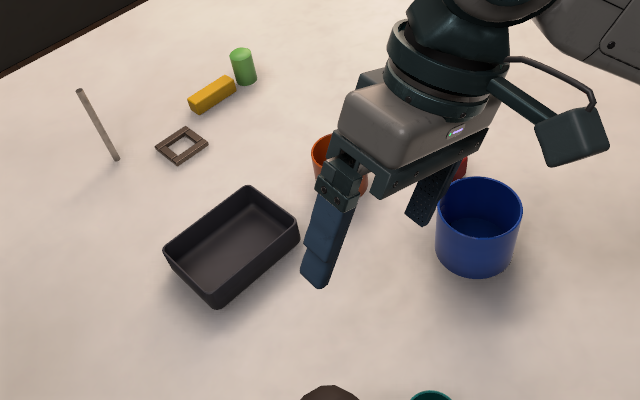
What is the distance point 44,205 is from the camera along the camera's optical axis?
30.97 inches

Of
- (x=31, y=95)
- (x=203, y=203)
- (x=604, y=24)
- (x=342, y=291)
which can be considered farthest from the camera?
(x=31, y=95)

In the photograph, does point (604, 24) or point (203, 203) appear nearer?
point (604, 24)

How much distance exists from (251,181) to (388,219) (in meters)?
0.202

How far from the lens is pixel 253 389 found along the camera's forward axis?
572mm

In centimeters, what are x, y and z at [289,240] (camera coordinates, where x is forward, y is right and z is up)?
(66.6, -3.7, -4.9)

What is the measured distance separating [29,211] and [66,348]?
24.8 centimetres

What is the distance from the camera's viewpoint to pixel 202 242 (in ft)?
2.305

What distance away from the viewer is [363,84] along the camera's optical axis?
347mm

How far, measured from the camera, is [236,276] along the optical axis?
0.624 m

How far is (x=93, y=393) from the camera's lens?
0.590m

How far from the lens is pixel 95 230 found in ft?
2.440

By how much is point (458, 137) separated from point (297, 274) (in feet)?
1.186

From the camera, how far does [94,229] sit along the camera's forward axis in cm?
74.5

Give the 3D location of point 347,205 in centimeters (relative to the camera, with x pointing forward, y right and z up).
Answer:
(31.4, 1.6, -0.3)

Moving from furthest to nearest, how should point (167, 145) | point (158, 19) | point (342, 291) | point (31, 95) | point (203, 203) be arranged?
point (158, 19) > point (31, 95) > point (167, 145) > point (203, 203) > point (342, 291)

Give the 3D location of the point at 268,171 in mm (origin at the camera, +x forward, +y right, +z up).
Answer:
(779, -73, 40)

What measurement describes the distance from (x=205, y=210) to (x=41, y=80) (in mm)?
490

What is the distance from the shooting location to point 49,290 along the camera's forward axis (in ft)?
2.253

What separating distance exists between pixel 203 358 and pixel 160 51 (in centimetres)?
63.2

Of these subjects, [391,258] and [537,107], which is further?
[391,258]

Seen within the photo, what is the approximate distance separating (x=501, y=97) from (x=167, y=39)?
0.877 metres
